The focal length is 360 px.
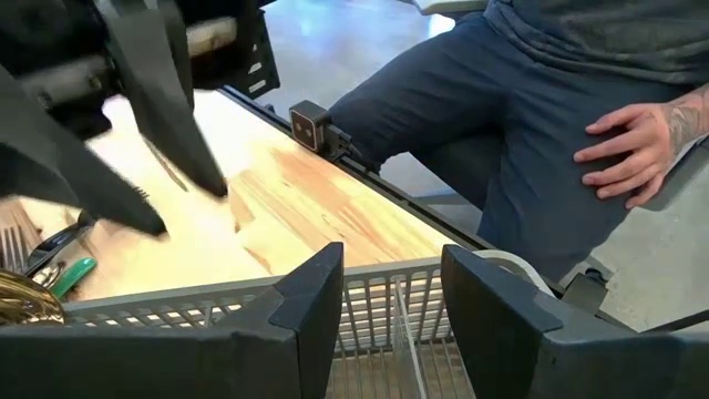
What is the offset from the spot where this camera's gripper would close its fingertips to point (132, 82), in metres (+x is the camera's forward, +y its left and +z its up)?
(0.034, 0.101, 0.068)

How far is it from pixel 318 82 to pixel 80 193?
1.946 meters

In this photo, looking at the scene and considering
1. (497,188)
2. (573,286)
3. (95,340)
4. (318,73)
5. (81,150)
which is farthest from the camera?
(318,73)

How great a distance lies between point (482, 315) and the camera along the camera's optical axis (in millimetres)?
76

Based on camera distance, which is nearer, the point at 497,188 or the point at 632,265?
the point at 497,188

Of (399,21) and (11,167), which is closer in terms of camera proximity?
(11,167)

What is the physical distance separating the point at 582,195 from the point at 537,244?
0.106 m

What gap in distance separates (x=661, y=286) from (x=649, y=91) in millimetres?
789

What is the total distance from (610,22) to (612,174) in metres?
0.245

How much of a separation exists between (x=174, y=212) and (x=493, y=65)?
602 mm

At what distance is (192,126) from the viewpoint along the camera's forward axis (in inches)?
5.84

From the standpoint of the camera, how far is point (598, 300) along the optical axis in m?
0.306

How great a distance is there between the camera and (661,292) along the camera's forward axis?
41.91 inches

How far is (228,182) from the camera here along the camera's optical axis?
1.405 feet

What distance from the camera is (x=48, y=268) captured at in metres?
0.359

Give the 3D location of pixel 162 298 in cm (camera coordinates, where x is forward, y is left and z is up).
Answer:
(21.4, 11.8, -5.7)

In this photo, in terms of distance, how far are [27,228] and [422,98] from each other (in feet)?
2.080

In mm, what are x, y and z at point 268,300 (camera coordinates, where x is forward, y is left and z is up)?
(70, 17, -19)

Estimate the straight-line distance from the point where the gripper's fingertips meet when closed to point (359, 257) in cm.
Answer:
24.6

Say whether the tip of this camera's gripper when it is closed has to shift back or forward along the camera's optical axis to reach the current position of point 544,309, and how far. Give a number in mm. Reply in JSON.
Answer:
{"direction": "back", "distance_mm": 43}

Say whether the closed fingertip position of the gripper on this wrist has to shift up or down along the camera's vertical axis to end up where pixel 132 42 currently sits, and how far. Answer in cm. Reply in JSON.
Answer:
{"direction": "up", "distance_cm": 8.2}

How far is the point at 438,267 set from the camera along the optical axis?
21.8cm

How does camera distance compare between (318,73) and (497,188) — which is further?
(318,73)

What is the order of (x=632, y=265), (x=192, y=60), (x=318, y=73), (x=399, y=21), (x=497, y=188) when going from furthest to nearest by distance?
(x=399, y=21) → (x=318, y=73) → (x=632, y=265) → (x=497, y=188) → (x=192, y=60)

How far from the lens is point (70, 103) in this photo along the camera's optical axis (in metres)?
0.149

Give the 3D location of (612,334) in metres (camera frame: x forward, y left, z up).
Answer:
(0.059, -0.042, -0.022)

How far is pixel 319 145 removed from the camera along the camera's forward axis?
0.435 metres
